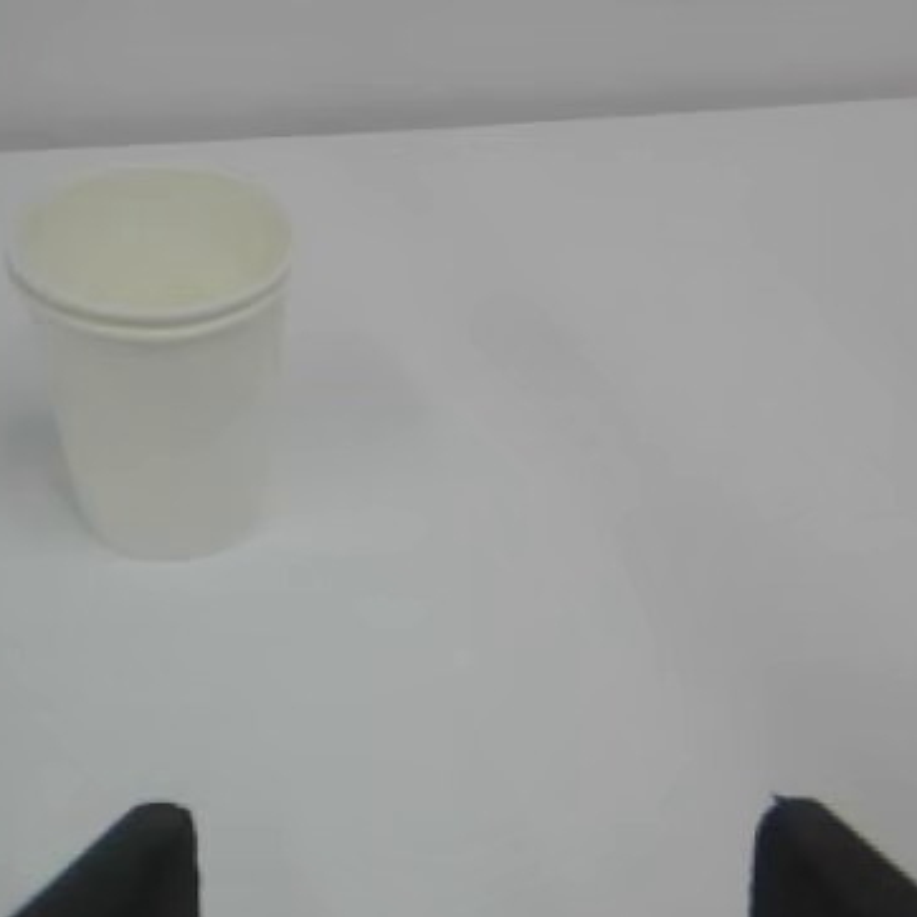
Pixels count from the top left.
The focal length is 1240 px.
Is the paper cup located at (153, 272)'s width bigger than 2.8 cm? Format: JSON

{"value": true}

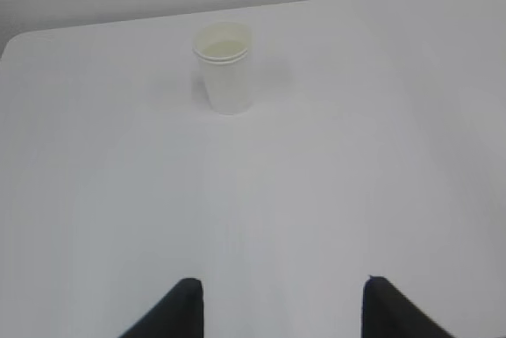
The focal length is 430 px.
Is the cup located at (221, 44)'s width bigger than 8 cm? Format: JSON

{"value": false}

